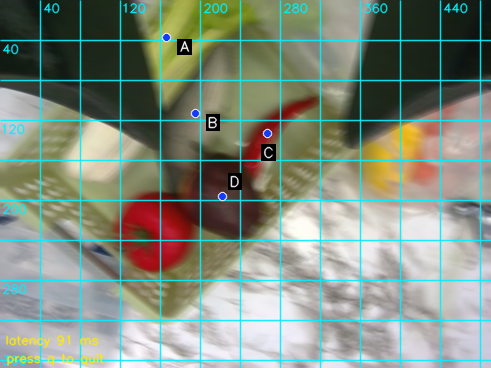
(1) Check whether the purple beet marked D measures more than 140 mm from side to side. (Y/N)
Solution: N.
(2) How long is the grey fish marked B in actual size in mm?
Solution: 140
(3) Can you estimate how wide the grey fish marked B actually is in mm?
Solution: 50
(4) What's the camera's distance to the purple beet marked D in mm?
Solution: 263
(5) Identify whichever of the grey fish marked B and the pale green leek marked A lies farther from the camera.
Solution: grey fish
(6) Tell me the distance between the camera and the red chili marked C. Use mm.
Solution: 324
